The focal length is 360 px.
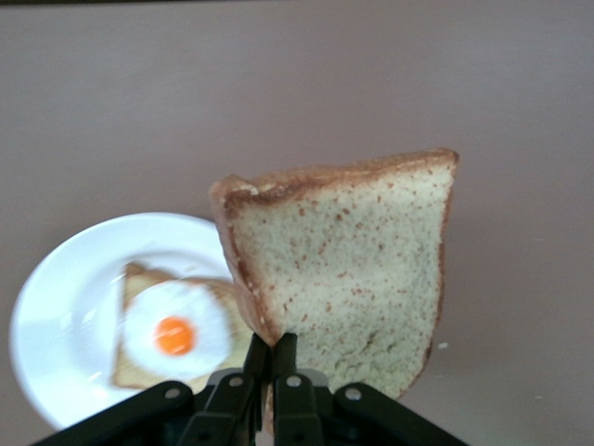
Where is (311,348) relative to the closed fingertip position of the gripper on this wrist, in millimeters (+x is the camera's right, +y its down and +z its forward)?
(17, 1, 10)

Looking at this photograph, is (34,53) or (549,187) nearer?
(34,53)

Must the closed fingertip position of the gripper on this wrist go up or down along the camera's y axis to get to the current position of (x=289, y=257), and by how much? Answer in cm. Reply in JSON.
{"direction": "up", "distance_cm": 4.5}

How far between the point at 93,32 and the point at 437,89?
0.947ft

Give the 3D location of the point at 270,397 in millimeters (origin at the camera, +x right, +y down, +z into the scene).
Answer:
(-11, 69, 142)

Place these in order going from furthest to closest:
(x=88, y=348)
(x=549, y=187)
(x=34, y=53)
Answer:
1. (x=549, y=187)
2. (x=88, y=348)
3. (x=34, y=53)

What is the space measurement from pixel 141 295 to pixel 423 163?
0.859 feet

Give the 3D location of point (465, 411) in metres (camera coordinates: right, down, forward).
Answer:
(0.186, 0.208, 0.397)

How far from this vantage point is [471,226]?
0.352 metres

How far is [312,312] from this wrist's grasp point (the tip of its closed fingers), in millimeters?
26

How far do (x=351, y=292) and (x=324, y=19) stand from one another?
238mm

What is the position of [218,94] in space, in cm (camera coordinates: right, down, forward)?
(-6.7, -10.8, 29.7)

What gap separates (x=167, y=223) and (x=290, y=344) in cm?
18.3

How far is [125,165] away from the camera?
0.299 meters

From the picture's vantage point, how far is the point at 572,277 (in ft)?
1.248

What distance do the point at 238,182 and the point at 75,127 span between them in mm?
215

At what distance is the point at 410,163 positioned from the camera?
6.36 inches

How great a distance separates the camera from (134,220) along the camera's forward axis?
28.5 cm

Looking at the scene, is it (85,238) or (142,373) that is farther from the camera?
(142,373)

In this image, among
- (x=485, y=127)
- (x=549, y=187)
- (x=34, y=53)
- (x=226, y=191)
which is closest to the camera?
(x=226, y=191)

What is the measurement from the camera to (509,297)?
0.375 m

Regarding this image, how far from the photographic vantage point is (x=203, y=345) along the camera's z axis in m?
0.327

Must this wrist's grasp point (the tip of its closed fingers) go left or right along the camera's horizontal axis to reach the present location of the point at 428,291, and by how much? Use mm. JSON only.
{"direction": "right", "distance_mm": 79}

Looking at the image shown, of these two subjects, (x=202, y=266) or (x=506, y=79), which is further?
(x=506, y=79)

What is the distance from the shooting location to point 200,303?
32.0cm

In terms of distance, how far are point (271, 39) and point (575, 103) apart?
0.965 ft

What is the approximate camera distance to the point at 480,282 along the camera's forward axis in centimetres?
36.6
